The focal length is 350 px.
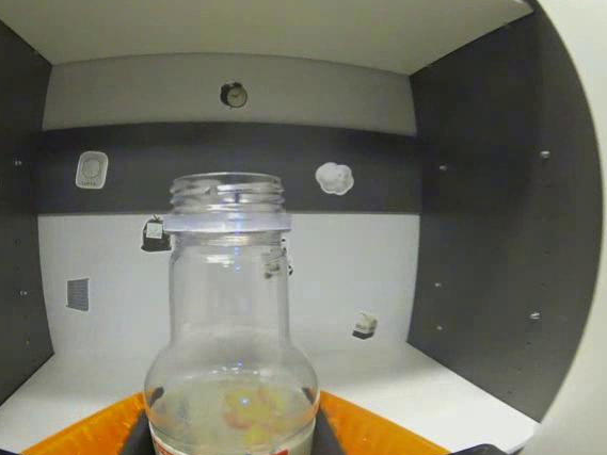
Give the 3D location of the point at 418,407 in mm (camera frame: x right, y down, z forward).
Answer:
(122, 192, 277)

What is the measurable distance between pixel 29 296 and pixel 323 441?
1.124ft

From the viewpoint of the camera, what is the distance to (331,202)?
0.395 m

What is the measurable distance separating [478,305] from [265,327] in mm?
302

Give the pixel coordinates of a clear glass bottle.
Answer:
[232,366]

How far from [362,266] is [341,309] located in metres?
0.064

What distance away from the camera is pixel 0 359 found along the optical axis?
19.2cm

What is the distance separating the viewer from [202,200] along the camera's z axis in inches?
3.73

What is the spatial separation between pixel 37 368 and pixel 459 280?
1.597ft

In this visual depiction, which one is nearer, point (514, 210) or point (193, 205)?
point (193, 205)

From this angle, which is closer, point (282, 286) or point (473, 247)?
point (282, 286)

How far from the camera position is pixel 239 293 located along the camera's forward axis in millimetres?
96

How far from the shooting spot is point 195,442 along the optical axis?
0.266ft

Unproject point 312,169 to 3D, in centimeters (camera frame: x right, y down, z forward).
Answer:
(1.1, -7.5, 38.8)

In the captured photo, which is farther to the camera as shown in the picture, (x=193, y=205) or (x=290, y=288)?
(x=290, y=288)

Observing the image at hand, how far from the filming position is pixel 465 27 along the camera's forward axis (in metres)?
0.271

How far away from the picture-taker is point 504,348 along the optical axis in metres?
0.272

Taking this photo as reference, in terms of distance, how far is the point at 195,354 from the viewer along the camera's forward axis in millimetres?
92
